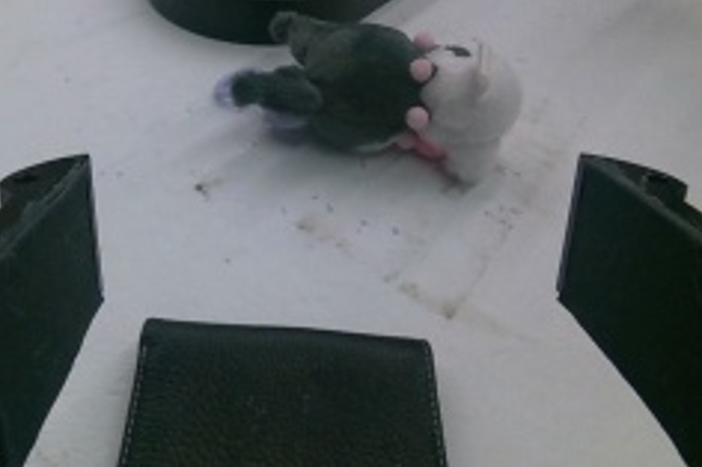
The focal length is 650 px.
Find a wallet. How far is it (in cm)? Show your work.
Location: (284, 441)
Edges: (126, 431), (441, 431)
Size in pixels = 441 - 126 = 315 px
Real size ≈ 9.8 cm
Depth = focal length × real size / size in pixels = 650 × 9.8 / 315 = 20.2 cm
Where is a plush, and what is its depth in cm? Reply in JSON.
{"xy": [388, 90], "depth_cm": 29.4}
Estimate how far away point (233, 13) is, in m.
0.38
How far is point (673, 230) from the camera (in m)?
0.08
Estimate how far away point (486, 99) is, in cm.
28.5
